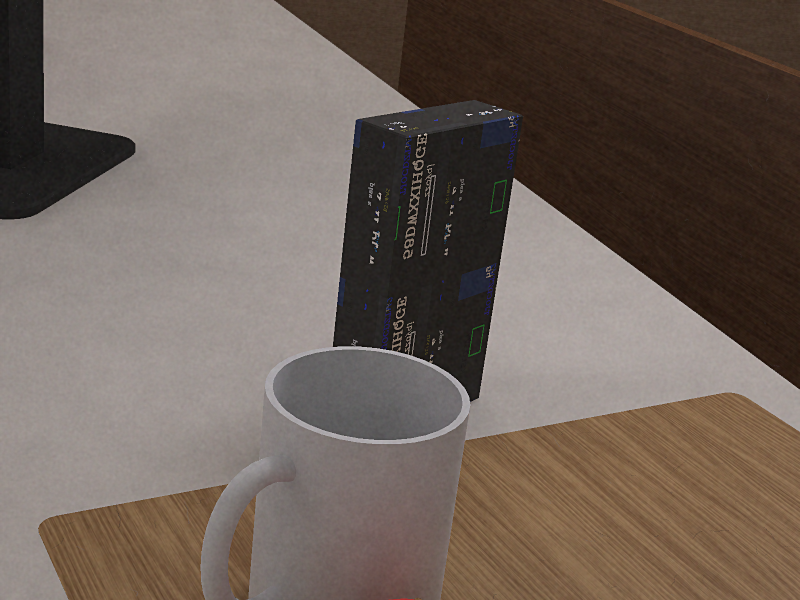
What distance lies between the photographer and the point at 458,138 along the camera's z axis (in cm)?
59.6

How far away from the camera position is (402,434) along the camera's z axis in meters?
0.507

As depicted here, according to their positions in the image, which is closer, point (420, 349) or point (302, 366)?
point (302, 366)

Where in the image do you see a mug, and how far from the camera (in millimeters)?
(346,486), 434 millimeters

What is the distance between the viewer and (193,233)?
0.891 meters

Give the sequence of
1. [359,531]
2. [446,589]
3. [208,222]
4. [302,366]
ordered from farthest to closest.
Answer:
[208,222], [446,589], [302,366], [359,531]

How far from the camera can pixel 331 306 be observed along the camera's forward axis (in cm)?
79.6

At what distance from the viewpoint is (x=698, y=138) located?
123.6 centimetres

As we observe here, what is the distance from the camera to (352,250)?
1.990 feet

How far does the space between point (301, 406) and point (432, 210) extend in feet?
0.490

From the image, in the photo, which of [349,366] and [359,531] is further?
[349,366]

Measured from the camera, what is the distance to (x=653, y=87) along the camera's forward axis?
1309 mm

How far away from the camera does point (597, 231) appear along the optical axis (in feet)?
4.693

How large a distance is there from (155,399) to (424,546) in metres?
0.247

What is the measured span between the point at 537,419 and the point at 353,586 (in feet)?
0.834

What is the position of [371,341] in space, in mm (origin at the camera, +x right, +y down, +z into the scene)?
(-15, 21, 612)

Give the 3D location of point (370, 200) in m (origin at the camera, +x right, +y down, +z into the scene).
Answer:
(-0.015, -0.049, 0.590)

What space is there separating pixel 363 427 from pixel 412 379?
3.3cm
